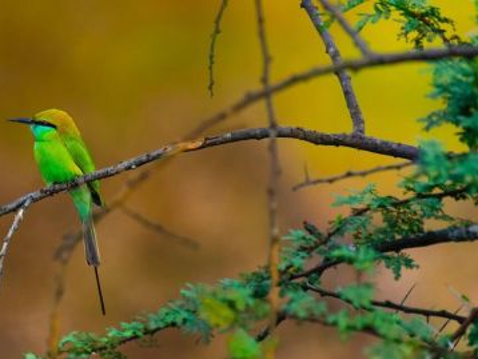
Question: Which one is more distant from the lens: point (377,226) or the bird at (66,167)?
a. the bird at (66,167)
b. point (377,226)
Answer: a

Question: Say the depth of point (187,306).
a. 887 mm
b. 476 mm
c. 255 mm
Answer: a

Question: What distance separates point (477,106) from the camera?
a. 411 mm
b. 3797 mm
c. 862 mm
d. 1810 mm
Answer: c

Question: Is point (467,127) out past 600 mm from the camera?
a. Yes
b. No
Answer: a

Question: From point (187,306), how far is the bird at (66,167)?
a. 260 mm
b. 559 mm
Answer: b

